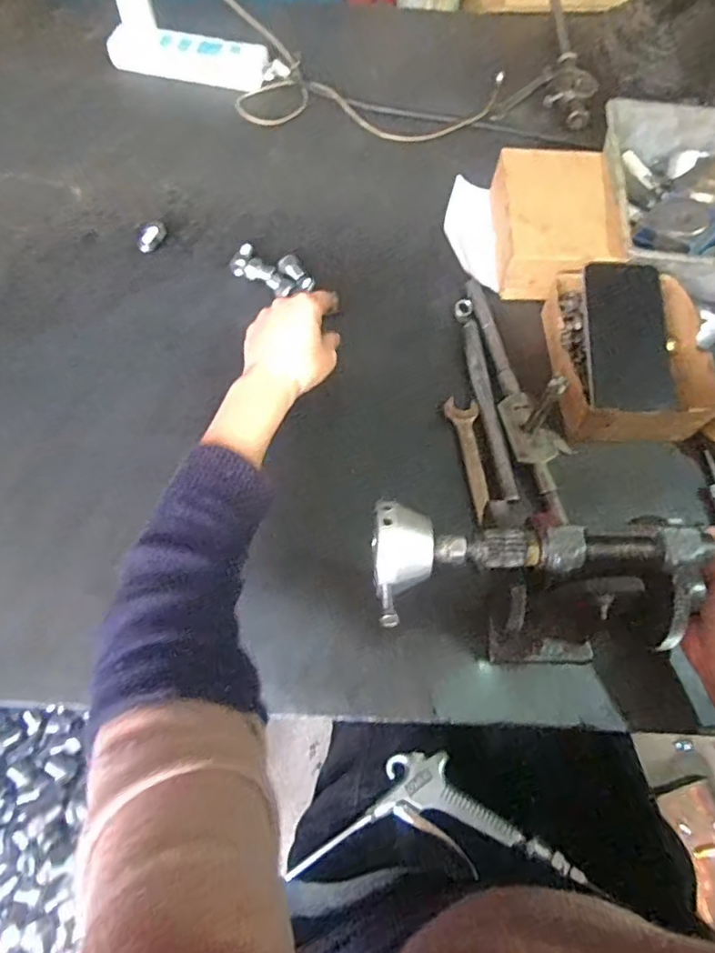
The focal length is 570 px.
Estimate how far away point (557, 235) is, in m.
0.60
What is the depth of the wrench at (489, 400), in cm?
55.8
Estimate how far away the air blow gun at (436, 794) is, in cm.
50.7
